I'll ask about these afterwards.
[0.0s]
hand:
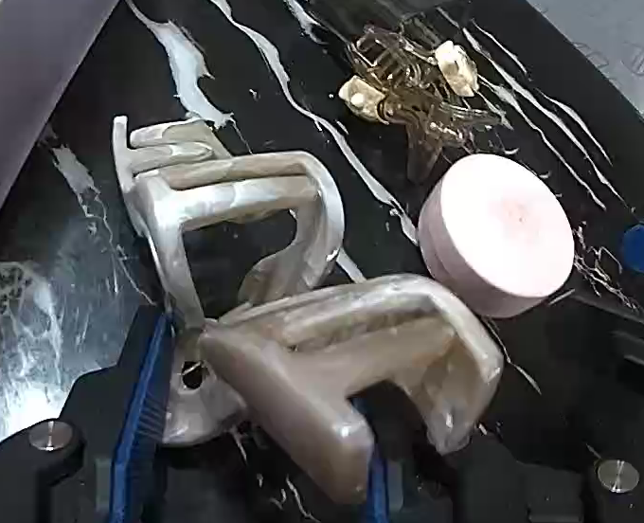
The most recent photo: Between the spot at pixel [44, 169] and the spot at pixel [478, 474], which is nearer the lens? The spot at pixel [478, 474]
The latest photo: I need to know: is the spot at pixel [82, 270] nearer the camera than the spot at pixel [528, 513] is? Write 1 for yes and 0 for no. 0
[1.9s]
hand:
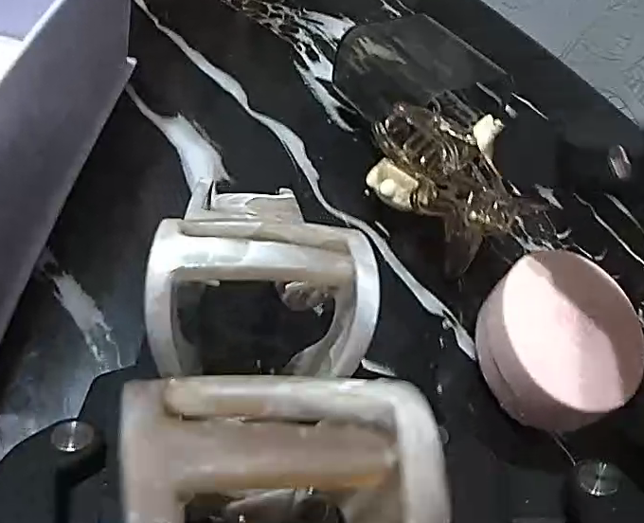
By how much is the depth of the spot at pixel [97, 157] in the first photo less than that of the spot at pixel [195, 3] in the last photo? 58 millimetres
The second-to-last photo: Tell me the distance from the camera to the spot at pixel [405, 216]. 184 millimetres
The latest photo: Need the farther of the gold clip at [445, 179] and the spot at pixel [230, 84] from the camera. The spot at pixel [230, 84]
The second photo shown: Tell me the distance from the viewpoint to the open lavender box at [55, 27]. 107 millimetres
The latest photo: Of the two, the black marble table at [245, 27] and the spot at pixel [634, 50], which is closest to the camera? The black marble table at [245, 27]
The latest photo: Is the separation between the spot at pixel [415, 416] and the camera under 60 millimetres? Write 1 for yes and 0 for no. 0
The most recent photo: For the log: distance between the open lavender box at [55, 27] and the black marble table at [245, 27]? 117 millimetres
